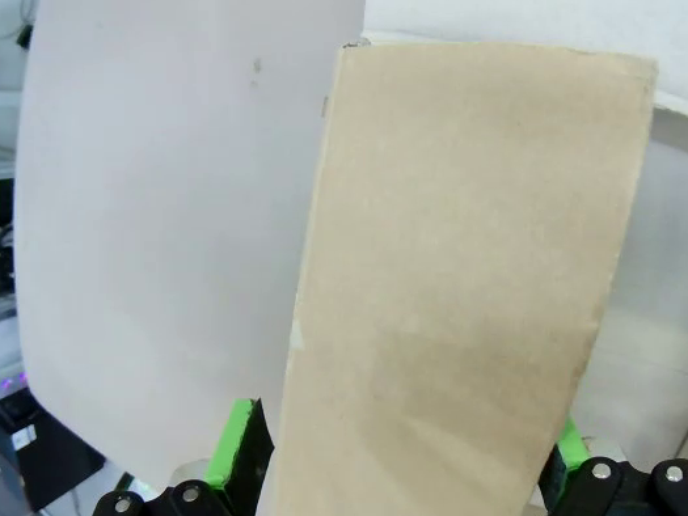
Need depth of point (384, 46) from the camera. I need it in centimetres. 15.4 cm
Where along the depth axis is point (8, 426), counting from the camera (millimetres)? 1455 mm
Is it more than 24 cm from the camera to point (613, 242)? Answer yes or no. no
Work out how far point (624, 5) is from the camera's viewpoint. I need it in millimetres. 127 mm
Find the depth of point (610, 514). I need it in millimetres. 81 mm
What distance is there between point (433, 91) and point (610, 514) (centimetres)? 12.5 cm
